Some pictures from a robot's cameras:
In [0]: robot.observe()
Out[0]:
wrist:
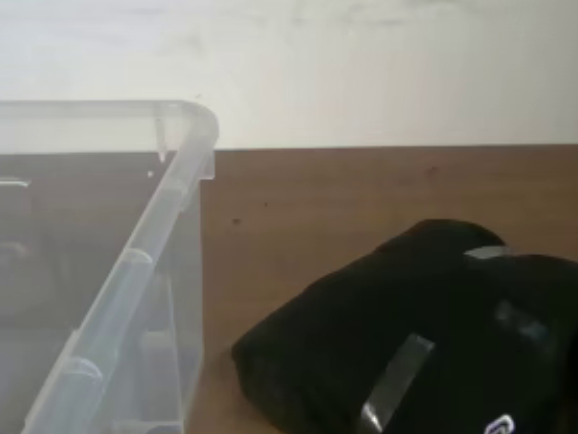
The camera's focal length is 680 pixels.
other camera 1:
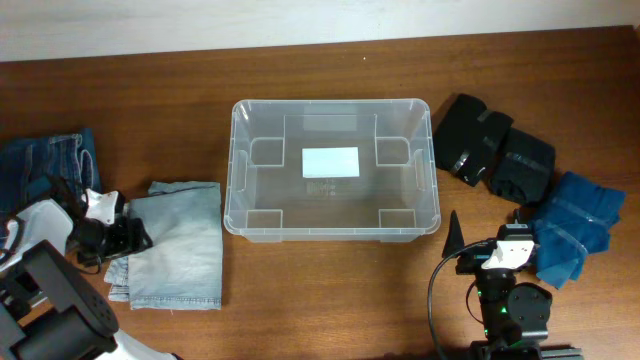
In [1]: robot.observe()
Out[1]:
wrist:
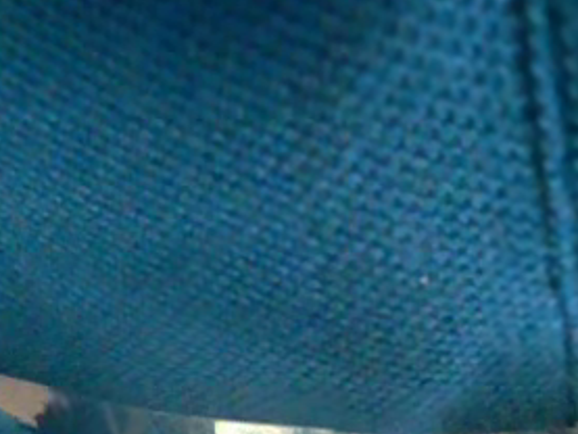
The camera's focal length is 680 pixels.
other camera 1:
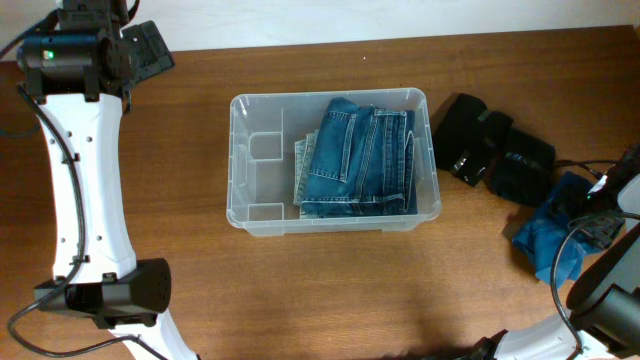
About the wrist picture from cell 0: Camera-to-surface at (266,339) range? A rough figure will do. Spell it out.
Thirty-three centimetres
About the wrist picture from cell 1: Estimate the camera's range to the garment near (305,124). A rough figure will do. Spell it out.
Five centimetres
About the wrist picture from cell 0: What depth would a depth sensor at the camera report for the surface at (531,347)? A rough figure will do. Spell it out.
Thirty centimetres
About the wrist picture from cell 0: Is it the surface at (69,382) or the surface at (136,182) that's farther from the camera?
The surface at (136,182)
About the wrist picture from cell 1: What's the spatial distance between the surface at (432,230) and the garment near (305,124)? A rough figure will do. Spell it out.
One centimetre
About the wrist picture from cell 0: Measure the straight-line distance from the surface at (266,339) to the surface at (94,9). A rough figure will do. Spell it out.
Thirty-seven centimetres
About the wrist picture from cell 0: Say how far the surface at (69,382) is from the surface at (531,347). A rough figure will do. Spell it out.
Twenty-one centimetres
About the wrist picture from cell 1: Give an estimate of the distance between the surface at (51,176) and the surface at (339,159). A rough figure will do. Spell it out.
Two centimetres
